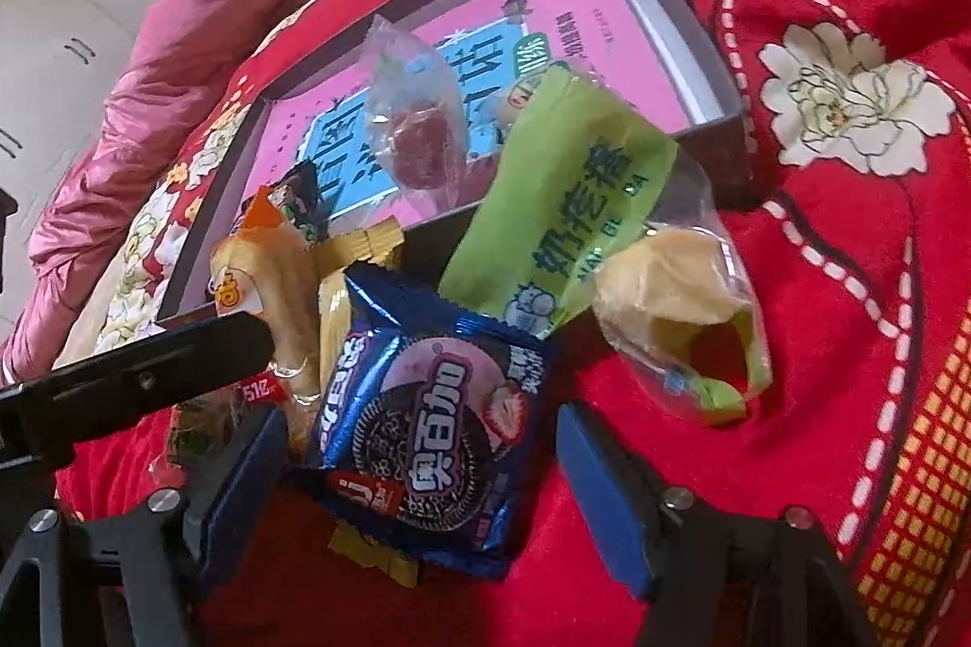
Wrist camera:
1. Sorting the image centre and the pink jacket at <216, 15> by x descending, which comes first, the object or the centre?
the centre
2. Looking at this photo, which side of the pink jacket at <216, 15> holds the green-labelled pouch at <586, 165>, left or right?
right
3. If the robot visits the blue Oreo pack at <421, 439> first and then the green-labelled pouch at <586, 165>, which way does it travel between them, left or right?
right
4. Would the blue Oreo pack at <421, 439> need a longer hook than the pink jacket at <216, 15> to pull it in to the camera?
no
5. Which of the pink jacket at <216, 15> or the blue Oreo pack at <421, 439> would a ball rolled straight from the camera at constant speed take longer to hit, if aimed at each in turn?
the pink jacket
